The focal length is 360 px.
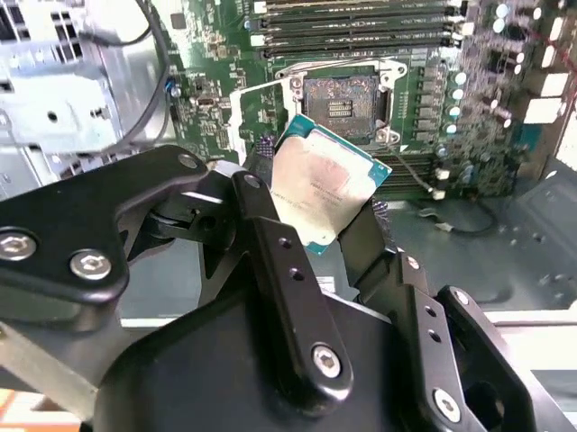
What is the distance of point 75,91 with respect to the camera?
214 mm

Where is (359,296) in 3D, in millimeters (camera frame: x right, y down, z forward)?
(26, 30, 130)

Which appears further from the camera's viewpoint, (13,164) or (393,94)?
(393,94)

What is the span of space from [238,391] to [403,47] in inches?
10.97

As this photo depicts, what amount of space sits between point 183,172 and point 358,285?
2.97 inches

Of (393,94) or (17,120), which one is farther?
(393,94)

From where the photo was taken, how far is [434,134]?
304mm

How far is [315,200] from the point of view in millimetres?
147

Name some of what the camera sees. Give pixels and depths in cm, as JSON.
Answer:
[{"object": "cpu", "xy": [327, 180], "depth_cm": 14.2}, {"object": "motherboard", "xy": [217, 89], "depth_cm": 29.1}, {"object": "socket", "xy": [342, 96], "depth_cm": 28.8}]

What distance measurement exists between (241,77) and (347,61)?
8.4 centimetres

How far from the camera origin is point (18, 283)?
54 millimetres

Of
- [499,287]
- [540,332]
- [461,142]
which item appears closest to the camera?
[540,332]

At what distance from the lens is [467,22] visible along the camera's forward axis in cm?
24.4

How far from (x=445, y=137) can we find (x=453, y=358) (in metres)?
0.265

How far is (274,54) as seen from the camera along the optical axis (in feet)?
0.893

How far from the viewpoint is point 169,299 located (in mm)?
240

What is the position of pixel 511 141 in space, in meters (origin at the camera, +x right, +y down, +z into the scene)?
(0.193, -0.062, 0.305)

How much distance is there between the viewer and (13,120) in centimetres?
22.5
